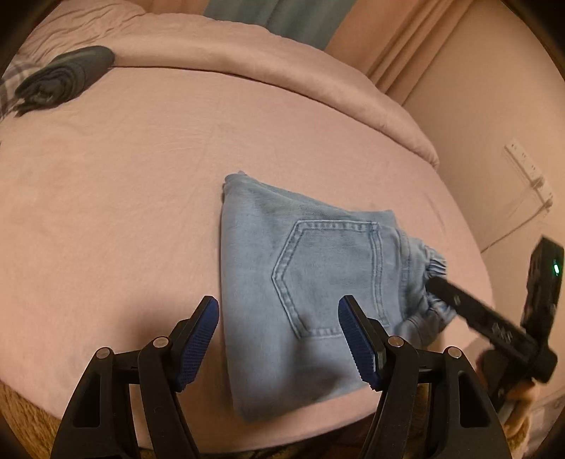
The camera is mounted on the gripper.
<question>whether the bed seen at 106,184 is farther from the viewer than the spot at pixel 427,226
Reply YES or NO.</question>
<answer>NO</answer>
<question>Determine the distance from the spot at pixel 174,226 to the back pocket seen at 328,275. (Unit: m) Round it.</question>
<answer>0.15 m</answer>
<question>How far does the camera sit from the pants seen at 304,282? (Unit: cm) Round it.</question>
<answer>18 cm</answer>
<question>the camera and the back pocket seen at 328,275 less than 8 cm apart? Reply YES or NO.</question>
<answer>NO</answer>
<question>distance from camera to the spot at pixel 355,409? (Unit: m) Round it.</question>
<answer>0.15 m</answer>
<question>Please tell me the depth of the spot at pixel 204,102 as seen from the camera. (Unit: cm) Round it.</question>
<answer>31 cm</answer>
